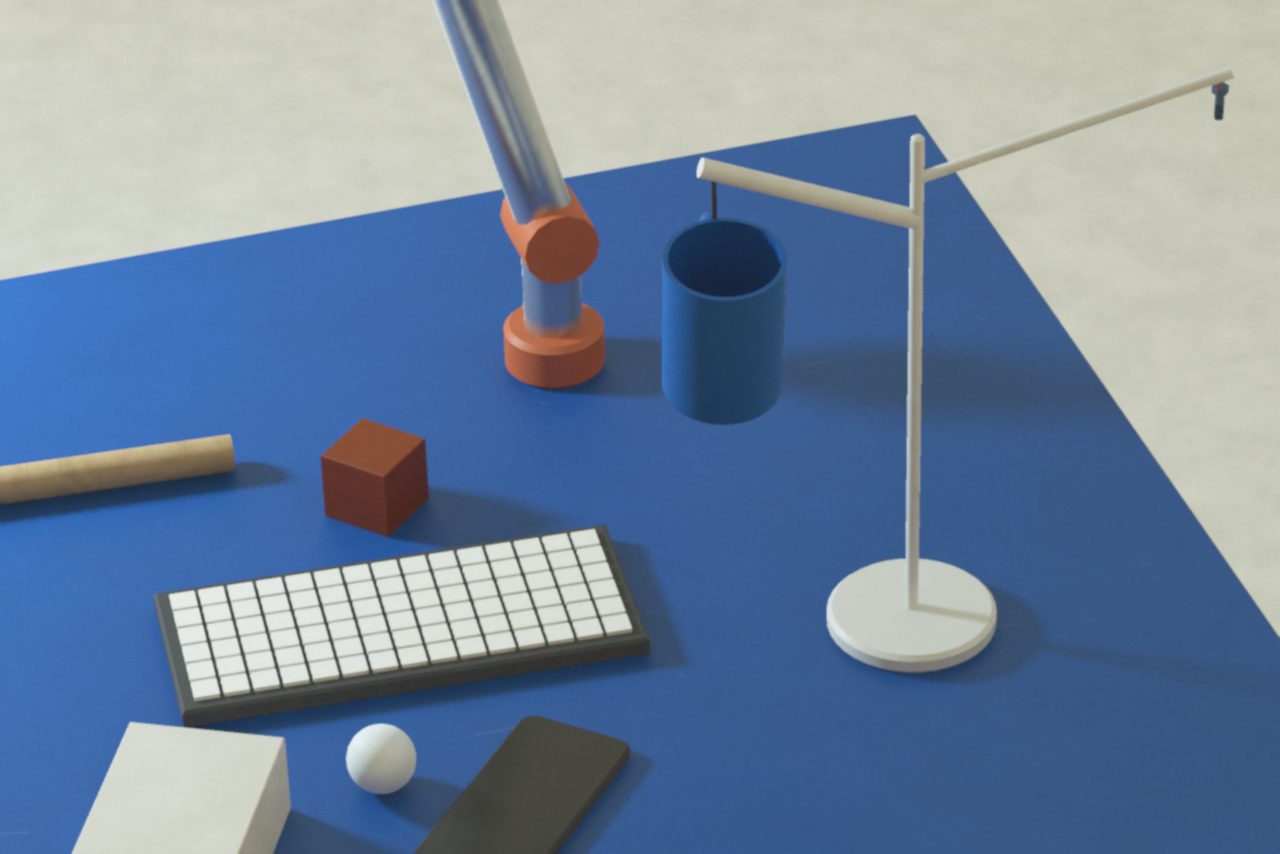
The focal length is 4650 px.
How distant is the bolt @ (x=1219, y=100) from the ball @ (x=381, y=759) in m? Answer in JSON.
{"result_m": 0.65}
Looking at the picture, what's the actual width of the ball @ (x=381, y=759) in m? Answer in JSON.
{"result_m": 0.04}
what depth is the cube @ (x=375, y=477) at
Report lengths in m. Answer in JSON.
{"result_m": 3.06}
